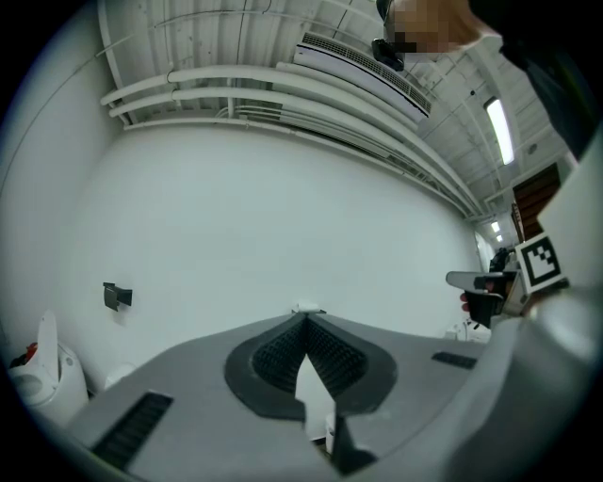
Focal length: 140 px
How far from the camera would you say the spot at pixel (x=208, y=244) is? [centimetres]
68.9 centimetres

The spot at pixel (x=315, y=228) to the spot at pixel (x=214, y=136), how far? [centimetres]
110.9 centimetres

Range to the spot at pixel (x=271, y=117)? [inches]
38.3 inches

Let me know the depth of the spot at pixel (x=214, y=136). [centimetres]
89.9 centimetres

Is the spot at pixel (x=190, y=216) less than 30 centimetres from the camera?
nope

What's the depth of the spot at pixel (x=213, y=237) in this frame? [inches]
27.9 inches

